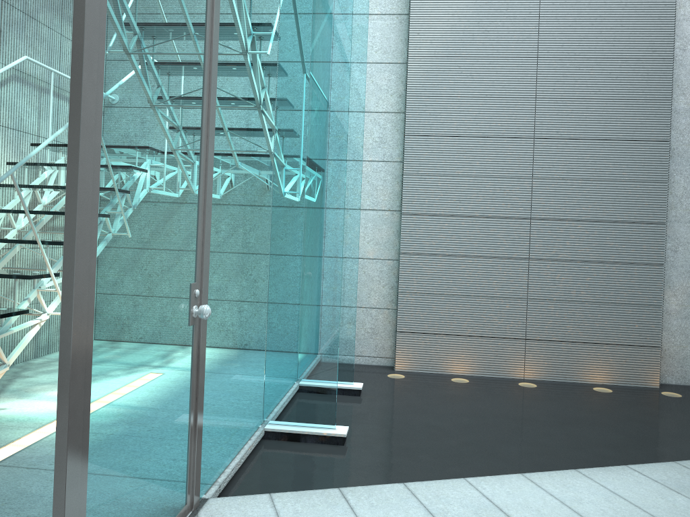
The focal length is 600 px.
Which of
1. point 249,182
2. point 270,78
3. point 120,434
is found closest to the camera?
point 120,434

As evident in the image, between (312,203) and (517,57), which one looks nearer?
(312,203)

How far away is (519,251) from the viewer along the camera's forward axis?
15.1 feet

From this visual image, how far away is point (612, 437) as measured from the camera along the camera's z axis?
3289 mm

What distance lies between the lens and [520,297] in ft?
15.1

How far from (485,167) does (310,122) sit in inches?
80.0

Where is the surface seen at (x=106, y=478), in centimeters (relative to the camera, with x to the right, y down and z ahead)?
(-59, 60, 148)

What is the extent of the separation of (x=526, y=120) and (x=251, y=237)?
9.09 feet

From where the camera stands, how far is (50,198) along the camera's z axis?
13.4ft

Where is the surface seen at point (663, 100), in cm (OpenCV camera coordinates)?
(239, -103, 449)

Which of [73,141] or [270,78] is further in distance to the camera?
[270,78]

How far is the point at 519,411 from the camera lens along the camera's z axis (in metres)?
3.72

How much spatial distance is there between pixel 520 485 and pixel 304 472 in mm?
915

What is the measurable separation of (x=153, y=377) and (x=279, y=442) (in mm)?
1419

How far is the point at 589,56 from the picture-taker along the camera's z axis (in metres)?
4.55

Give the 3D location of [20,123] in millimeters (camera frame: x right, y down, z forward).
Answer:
(-2229, -786, 4102)

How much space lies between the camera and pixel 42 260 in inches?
174

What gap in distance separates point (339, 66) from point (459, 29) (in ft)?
6.60

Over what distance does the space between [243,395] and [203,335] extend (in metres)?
0.69

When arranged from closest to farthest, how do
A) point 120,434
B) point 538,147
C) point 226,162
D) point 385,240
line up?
point 120,434
point 226,162
point 538,147
point 385,240

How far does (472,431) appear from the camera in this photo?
3.28 meters

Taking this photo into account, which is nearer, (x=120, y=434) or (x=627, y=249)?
(x=120, y=434)

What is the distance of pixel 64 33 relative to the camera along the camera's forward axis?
4552 millimetres
